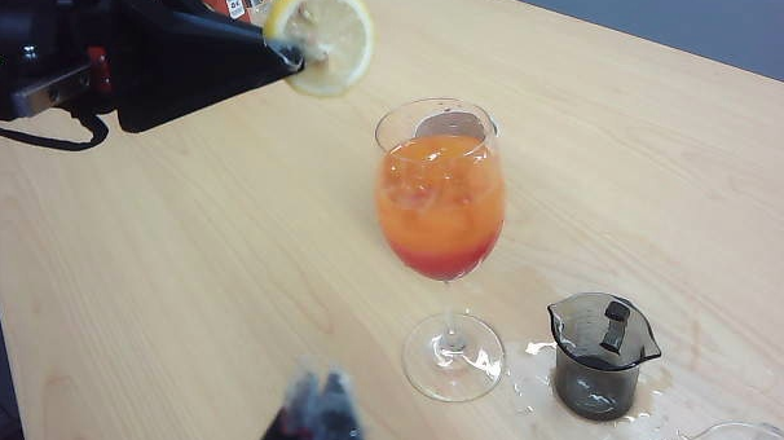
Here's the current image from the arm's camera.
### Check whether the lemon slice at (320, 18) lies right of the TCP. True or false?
False

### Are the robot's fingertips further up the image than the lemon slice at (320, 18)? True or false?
False.

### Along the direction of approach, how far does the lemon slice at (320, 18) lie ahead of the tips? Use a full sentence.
The along-axis distance from the fingertips to the lemon slice at (320, 18) works out to 0.205 metres.

